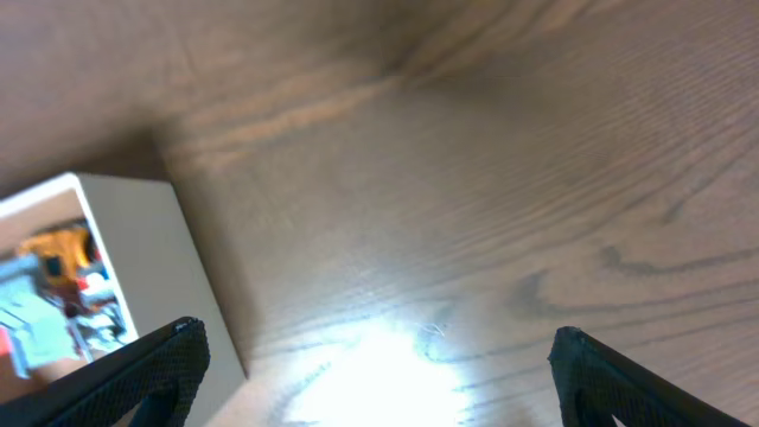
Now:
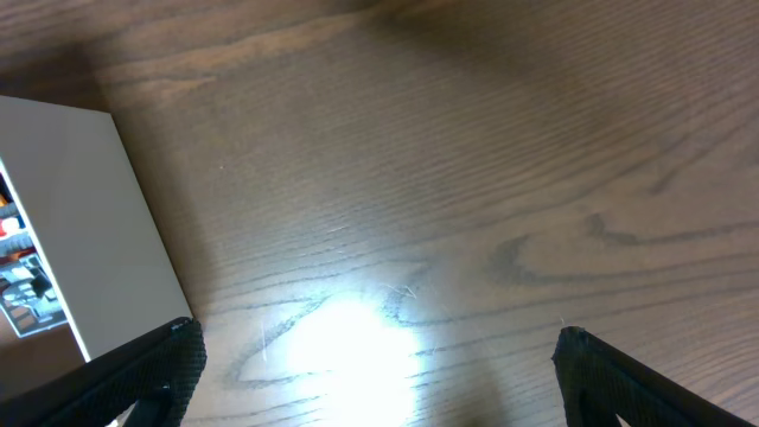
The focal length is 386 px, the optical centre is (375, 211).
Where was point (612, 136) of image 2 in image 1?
[616, 173]
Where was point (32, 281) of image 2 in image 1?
[112, 328]
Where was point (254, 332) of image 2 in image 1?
[294, 374]
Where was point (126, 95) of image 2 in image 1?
[184, 168]
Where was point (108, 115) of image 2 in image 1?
[169, 185]
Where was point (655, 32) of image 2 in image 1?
[642, 78]
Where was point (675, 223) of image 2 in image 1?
[691, 251]
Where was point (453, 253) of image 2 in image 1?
[476, 290]
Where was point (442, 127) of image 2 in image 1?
[456, 176]
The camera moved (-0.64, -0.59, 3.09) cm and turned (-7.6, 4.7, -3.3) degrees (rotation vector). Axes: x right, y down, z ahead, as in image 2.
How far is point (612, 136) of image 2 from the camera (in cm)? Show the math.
Match in image 1: (616, 173)
Lens distortion: small
Without the rotation = (616, 173) rotated by (7.6, -4.7, 3.3) degrees = (581, 136)
Shift in x = 581 - 612 = -31 px
Pixels from centre = 581 - 375 = 206 px
Depth = (focal length * move right - pixels from centre * move ahead) / shift = (386 * (-0.64) - 206 * 3.09) / (-31) = (-247.04 - 636.54) / (-31) = -883.58 / (-31) = 28.5 cm
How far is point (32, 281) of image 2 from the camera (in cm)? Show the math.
Match in image 1: (112, 328)
Lens distortion: small
Without the rotation = (112, 328) rotated by (7.6, -4.7, 3.3) degrees = (66, 263)
Shift in x = 66 - 32 = 34 px
Pixels from centre = 66 - 375 = -309 px
Depth = (focal length * move right - pixels from centre * move ahead) / shift = (386 * (-0.64) - (-309) * 3.09) / 34 = (-247.04 - (-954.81)) / 34 = 707.77 / 34 = 20.8 cm
